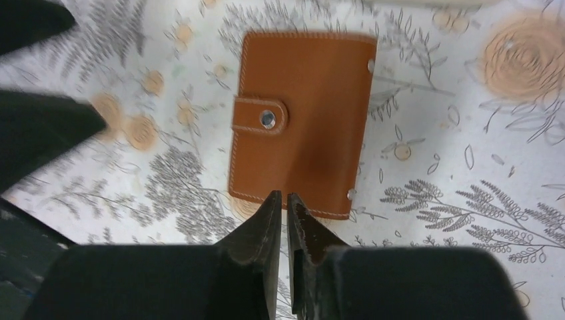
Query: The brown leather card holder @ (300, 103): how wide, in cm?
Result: 7.8cm
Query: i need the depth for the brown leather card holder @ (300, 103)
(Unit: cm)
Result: 16.5cm
